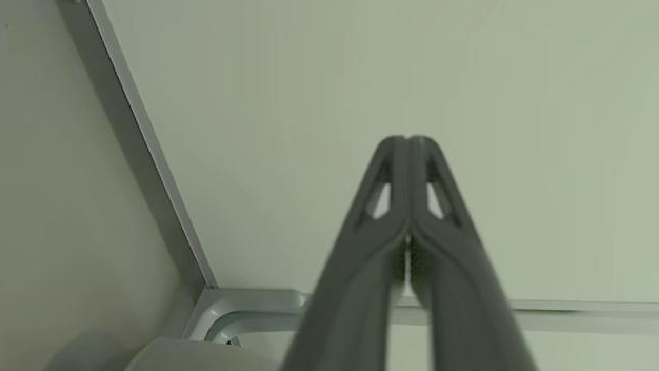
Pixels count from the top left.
> Check whether pixel [130, 340] lies at a greater depth than pixel [363, 72].
Yes.
> Check whether pixel [511, 137] lies at a greater depth than pixel [261, 187].
No.
> Check whether pixel [344, 115] lies at a greater depth than pixel [271, 211].
No.
> If I'm looking through this camera, how far away is pixel [248, 120]?
69.9 centimeters.
> Give me the direct distance from pixel [248, 120] to pixel [511, 137].
34.6 centimeters.
